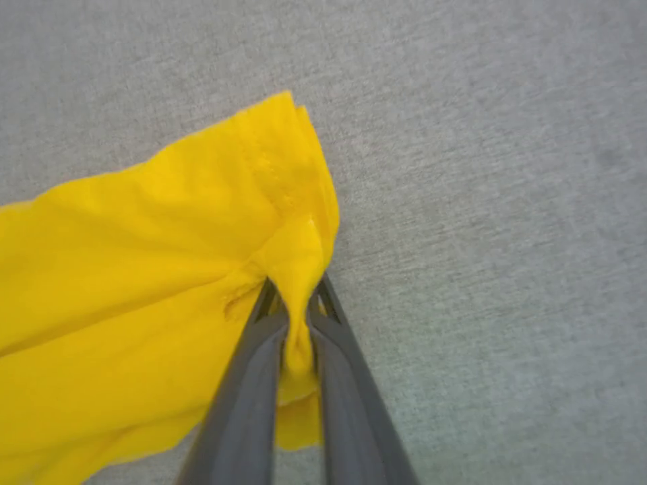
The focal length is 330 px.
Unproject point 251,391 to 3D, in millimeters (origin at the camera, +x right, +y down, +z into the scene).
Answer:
(-13, 28, 61)

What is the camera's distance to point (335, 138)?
109 millimetres

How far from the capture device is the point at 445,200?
4.19 inches

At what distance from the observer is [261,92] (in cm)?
11.2

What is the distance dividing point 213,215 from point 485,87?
0.314 ft

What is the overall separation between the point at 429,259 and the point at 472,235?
0.048ft

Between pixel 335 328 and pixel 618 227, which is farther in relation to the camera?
pixel 618 227

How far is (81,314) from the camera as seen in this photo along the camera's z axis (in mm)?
107

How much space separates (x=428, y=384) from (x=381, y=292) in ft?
0.099

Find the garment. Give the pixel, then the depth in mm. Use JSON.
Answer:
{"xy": [135, 269], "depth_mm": 107}

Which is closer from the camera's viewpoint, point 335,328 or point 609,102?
point 335,328

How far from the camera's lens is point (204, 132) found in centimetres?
10.5

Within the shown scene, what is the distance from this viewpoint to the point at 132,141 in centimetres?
11.3

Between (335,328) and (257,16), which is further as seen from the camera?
(257,16)

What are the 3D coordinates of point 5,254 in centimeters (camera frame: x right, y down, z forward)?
(-12.0, 0.5, 11.0)

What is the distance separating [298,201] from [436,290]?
0.049 meters

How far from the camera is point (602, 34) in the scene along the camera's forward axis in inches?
4.44

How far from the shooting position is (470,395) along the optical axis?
0.102m
